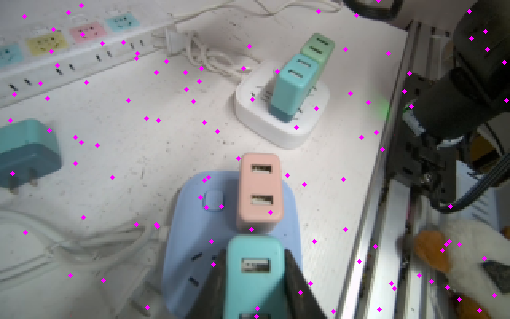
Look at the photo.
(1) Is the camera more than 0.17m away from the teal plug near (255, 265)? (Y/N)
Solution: N
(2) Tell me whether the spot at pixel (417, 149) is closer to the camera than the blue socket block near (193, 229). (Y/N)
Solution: N
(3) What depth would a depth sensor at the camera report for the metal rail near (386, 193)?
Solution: 0.200m
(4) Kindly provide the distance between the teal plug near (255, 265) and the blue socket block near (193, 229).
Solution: 0.063m
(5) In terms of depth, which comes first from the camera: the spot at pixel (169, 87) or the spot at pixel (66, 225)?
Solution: the spot at pixel (66, 225)
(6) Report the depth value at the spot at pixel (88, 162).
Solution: 0.178m
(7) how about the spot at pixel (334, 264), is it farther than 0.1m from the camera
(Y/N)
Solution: Y
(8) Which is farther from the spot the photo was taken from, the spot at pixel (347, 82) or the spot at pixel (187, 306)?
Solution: the spot at pixel (347, 82)
